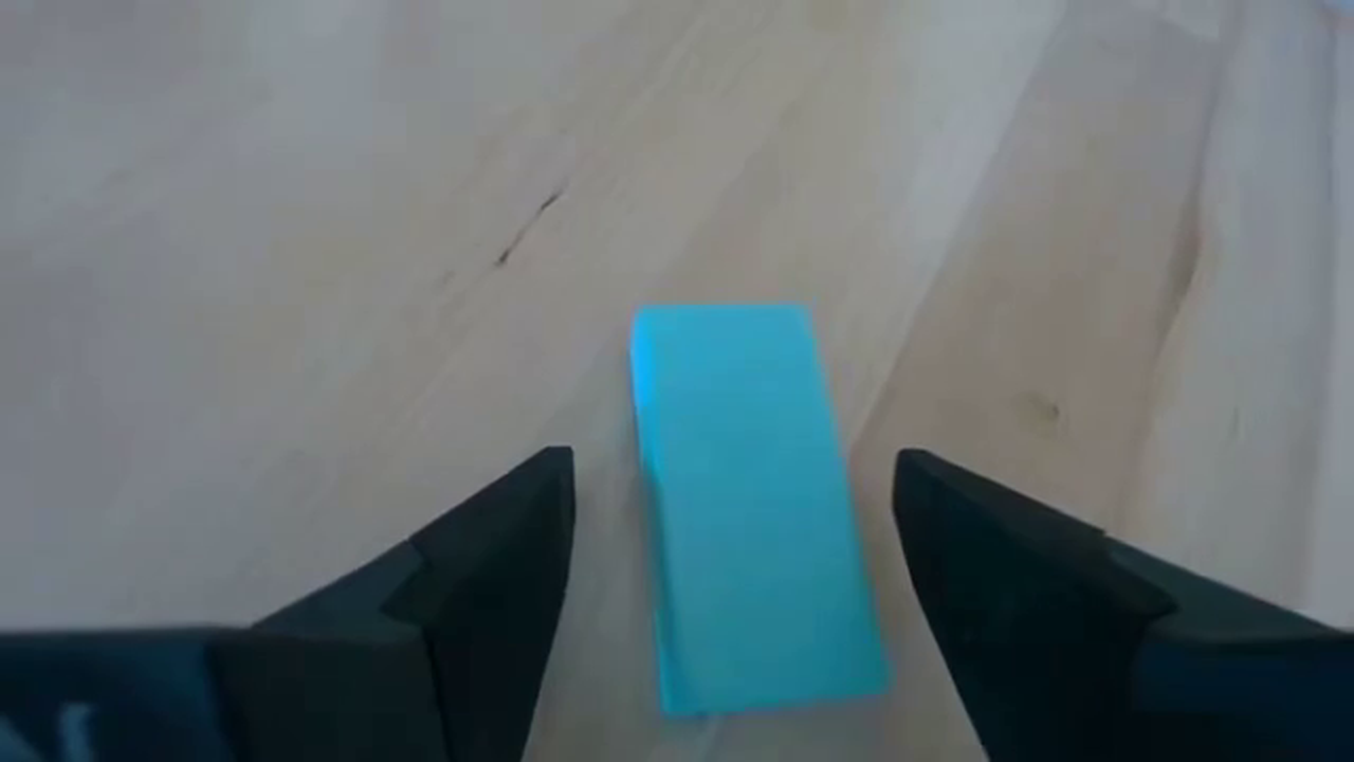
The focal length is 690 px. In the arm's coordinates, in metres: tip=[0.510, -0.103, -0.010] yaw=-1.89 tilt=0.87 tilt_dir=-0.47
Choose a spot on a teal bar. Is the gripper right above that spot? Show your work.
Teal bar: at (754, 498)
Where the gripper would land: (744, 498)
Offset right in the picture: about 0.000 m
Offset up in the picture: about -0.002 m
Picture right, in the arm's axes = (cos(yaw), sin(yaw)) = (cos(-1.89), sin(-1.89)) = (-0.314, -0.949)
Picture up, in the arm's axes = (-sin(yaw), cos(yaw)) = (0.949, -0.314)
Move = offset right * picture right + offset up * picture up = 0.000 * (-0.314, -0.949) + (-0.002) * (0.949, -0.314) = (-0.002, 0.001) m
Target = tip + move = (0.510, -0.103) + (-0.002, 0.001) = (0.508, -0.102) m
Distance to move = sqrt((-0.002)^2 + 0.001^2) = 0.002 m
Lined up (within 0.02 m)? 0.002 < 0.02, so yes
